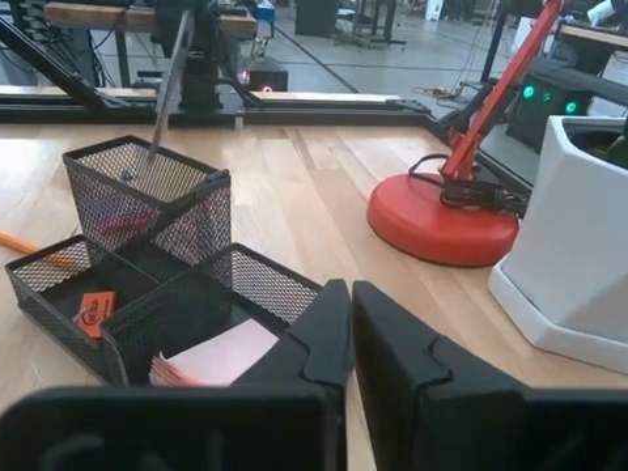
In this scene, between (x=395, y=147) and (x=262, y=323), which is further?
(x=395, y=147)

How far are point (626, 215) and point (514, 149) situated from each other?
10.750 feet

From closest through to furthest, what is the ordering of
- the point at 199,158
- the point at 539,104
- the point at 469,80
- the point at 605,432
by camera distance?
the point at 605,432 → the point at 199,158 → the point at 539,104 → the point at 469,80

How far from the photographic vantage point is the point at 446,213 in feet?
1.343

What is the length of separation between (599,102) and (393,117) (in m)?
3.306

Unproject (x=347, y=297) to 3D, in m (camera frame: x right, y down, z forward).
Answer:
(0.007, 0.013, 0.092)

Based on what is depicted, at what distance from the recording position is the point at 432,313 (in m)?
0.328

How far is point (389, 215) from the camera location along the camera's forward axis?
1.338 ft

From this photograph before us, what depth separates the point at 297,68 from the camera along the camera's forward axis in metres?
4.132

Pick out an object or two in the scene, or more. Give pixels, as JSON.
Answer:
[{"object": "organizer", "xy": [144, 283]}]

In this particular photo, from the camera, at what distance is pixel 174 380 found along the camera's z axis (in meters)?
0.231

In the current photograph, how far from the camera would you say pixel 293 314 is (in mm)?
283

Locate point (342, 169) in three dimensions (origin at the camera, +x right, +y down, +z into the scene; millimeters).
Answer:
(36, -84, 541)

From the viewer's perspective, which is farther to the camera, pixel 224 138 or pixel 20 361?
pixel 224 138

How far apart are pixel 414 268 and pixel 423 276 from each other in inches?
0.46

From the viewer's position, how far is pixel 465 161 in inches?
15.94

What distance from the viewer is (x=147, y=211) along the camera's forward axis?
0.237m

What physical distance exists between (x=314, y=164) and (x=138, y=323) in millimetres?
357
